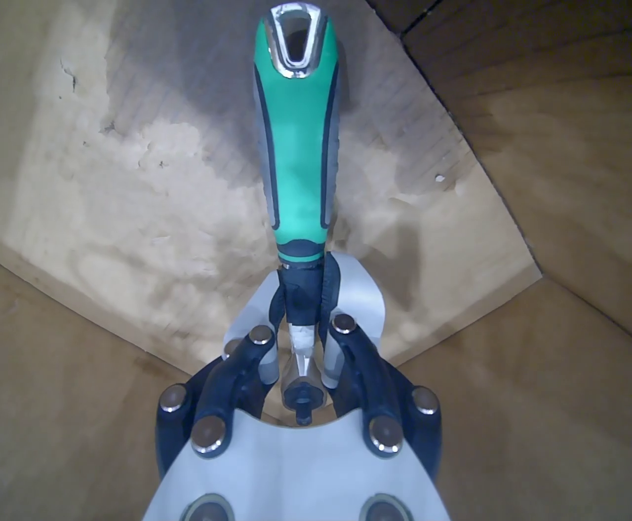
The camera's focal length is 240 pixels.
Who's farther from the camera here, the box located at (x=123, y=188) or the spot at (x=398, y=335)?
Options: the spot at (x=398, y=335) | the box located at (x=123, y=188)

the spot at (x=398, y=335)

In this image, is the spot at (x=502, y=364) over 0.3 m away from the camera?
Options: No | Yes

No

